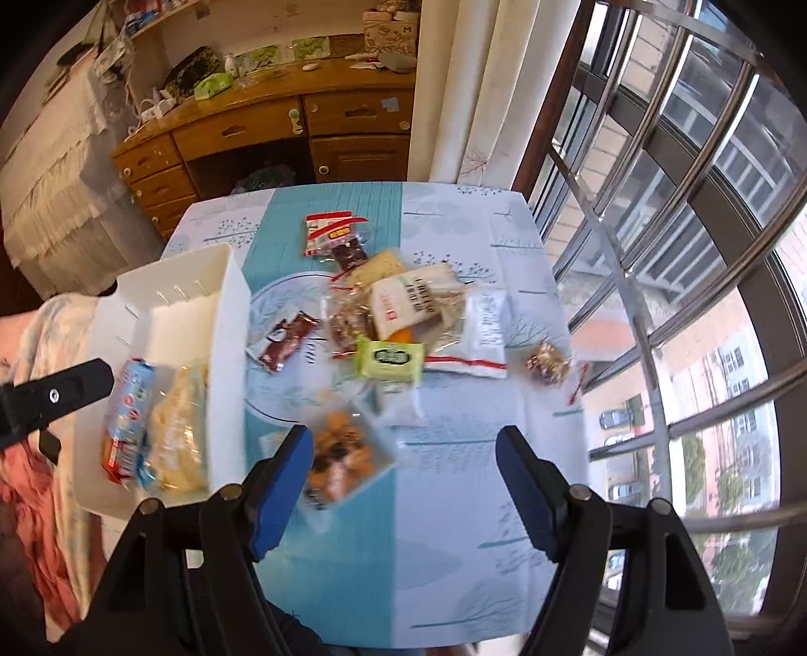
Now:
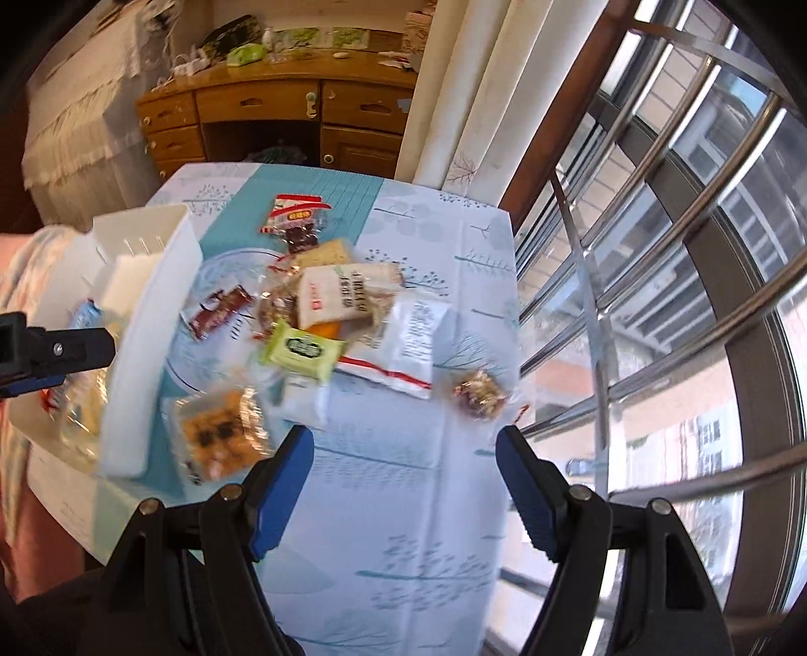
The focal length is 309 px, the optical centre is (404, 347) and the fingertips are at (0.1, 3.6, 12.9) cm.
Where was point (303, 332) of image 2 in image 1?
[385, 342]
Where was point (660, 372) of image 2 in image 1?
[689, 316]
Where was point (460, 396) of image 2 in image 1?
[533, 369]
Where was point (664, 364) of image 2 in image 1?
[691, 309]
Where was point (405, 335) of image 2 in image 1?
[480, 326]
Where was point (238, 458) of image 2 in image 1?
[356, 474]
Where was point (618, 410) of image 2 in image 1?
[660, 354]
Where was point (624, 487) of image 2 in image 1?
[678, 418]
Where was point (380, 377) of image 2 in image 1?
[464, 367]
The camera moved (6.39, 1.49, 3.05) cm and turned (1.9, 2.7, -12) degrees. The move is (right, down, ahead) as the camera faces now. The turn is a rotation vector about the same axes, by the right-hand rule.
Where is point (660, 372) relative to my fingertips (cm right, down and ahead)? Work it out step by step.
Same point in image 1: (689, 316)
Lens distortion: too large to triangulate
Depth by eye ~ 20.9 cm
Right of the camera ~ 23.3 cm
Down from the camera ~ 2.2 cm
From the fingertips = (right, down, depth) - fingertips = (23.3, 2.2, 20.9) - (0.1, 3.6, 12.9) = (23.2, -1.4, 8.0) cm
Between the fingers? no
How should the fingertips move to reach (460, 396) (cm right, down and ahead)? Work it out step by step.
Same point in image 1: (533, 369)
Lens distortion: too large to triangulate
Depth by eye ~ 32.1 cm
Right of the camera = (x - centre x) * depth / focal length = (460 - 404) * 32.1 / 309 = 5.8 cm
Down from the camera = (y - centre y) * depth / focal length = (396 - 347) * 32.1 / 309 = 5.1 cm
From the fingertips = (right, down, depth) - fingertips = (5.8, 5.1, 32.1) - (0.1, 3.6, 12.9) = (5.7, 1.5, 19.2) cm
Between the fingers? no
